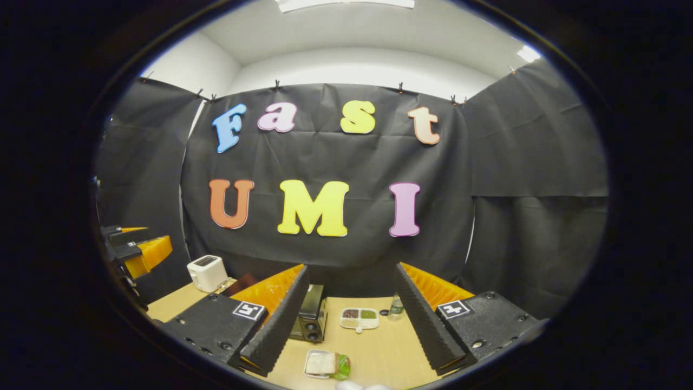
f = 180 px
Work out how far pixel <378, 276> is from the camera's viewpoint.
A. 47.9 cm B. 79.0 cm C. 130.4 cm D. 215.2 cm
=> B
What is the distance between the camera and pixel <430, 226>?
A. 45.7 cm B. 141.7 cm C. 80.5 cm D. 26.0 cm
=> C
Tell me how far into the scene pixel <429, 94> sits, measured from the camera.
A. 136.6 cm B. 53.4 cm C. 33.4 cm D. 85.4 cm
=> D
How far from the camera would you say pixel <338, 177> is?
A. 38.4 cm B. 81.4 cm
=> B
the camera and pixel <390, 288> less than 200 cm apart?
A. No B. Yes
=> B
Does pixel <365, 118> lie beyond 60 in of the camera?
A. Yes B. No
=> B
